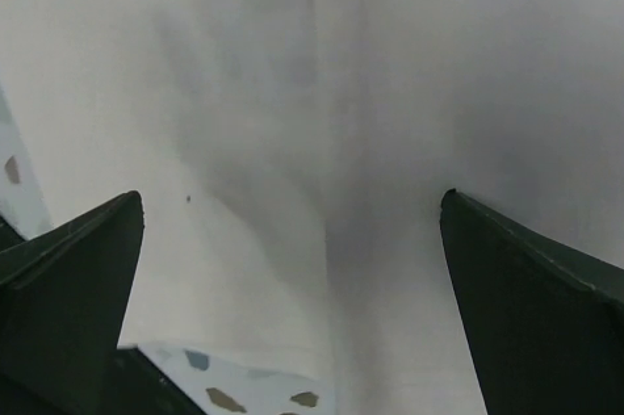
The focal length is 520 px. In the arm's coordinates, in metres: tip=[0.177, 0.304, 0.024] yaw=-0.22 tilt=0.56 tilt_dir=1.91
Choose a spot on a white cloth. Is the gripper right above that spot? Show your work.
White cloth: at (306, 26)
Where the gripper would land: (307, 180)
Error right in the image: about 0.000 m
Error up in the image: about 0.048 m
Image right, in the arm's axes = (cos(yaw), sin(yaw)) = (cos(-0.22), sin(-0.22)) = (0.976, -0.218)
Image up, in the arm's axes = (-sin(yaw), cos(yaw)) = (0.218, 0.976)
Move = error right * image right + error up * image up = 0.000 * (0.976, -0.218) + 0.048 * (0.218, 0.976) = (0.010, 0.047) m
New position = tip + move = (0.177, 0.304) + (0.010, 0.047) = (0.187, 0.351) m
Length of the move = sqrt(0.010^2 + 0.047^2) = 0.048 m
Lined up (within 0.02 m)? 0.048 >= 0.02, so no
